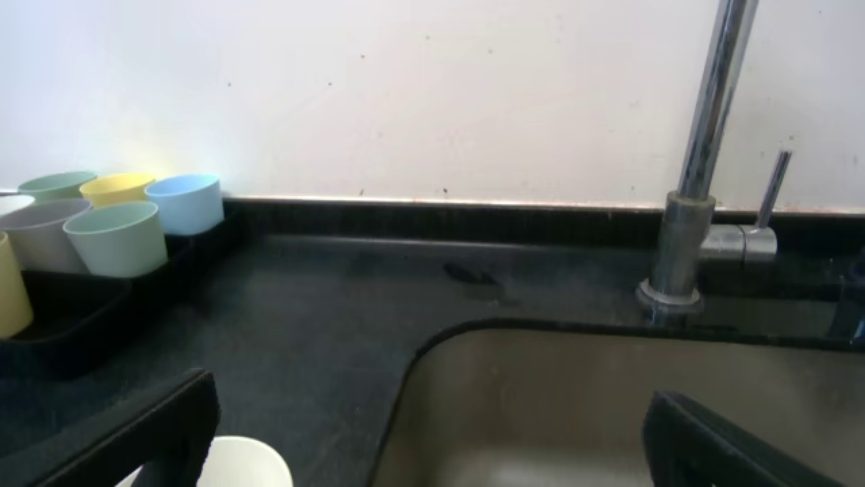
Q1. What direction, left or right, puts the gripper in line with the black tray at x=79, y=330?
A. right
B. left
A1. B

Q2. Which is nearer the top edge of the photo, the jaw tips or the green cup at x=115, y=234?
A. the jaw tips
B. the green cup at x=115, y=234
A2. B

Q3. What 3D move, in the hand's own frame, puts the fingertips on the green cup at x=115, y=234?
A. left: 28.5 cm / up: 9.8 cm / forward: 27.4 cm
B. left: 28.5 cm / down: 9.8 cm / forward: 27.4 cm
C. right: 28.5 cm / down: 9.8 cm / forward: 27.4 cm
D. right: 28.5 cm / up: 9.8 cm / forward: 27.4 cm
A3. B

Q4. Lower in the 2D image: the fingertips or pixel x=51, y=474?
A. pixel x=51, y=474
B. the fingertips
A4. A

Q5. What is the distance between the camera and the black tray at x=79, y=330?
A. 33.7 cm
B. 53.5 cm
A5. A

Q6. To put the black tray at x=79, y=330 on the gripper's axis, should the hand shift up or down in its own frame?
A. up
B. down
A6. B

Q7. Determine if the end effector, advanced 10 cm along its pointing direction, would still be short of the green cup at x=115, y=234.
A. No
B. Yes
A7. B

